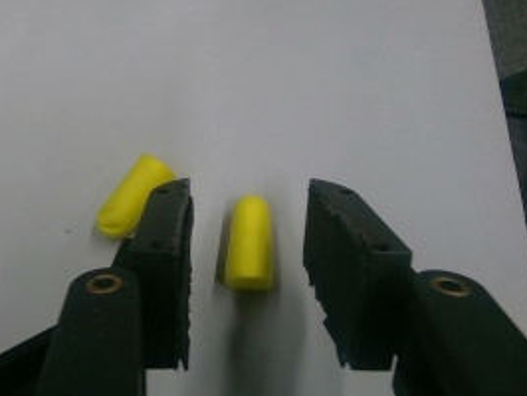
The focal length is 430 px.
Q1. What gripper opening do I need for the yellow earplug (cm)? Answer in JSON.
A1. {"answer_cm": 1}

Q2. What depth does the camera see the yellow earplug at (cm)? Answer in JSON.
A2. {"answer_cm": 11}

